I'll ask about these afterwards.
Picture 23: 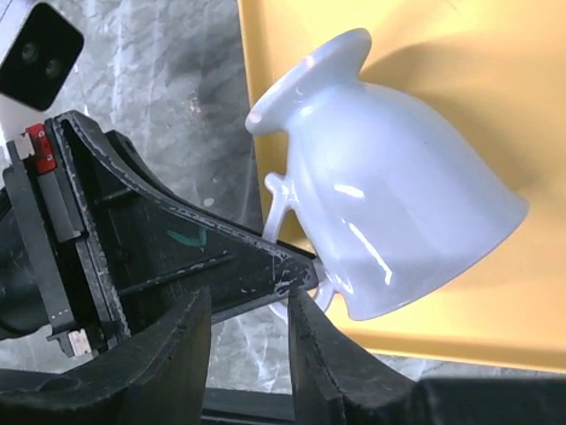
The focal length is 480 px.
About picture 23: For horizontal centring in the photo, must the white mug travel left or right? left
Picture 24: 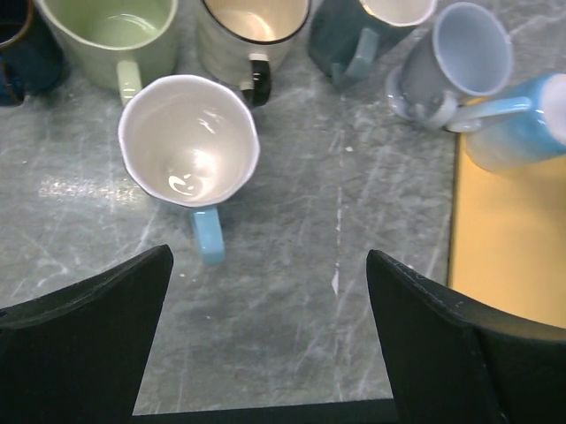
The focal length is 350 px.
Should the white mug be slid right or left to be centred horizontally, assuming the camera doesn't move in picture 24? right
